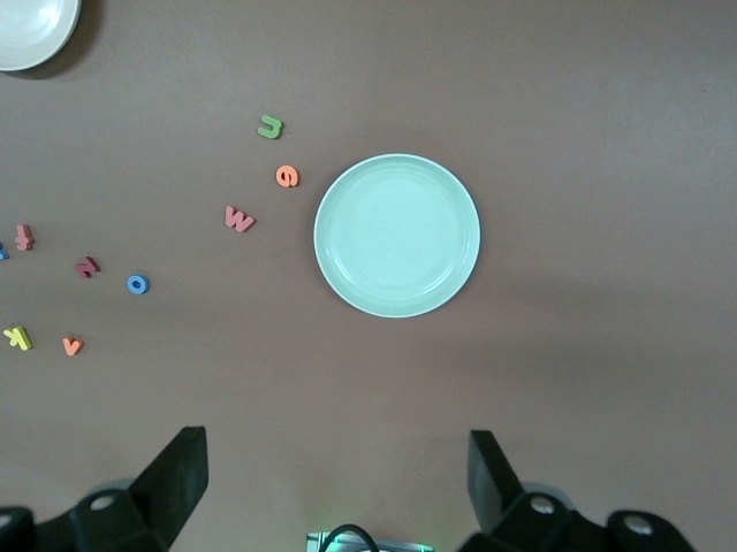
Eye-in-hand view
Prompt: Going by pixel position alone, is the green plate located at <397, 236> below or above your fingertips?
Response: above

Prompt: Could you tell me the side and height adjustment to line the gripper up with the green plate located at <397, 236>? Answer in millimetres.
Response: right by 47 and up by 65

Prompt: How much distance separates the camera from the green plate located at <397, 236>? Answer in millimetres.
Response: 553

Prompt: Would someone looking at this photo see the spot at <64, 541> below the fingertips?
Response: yes

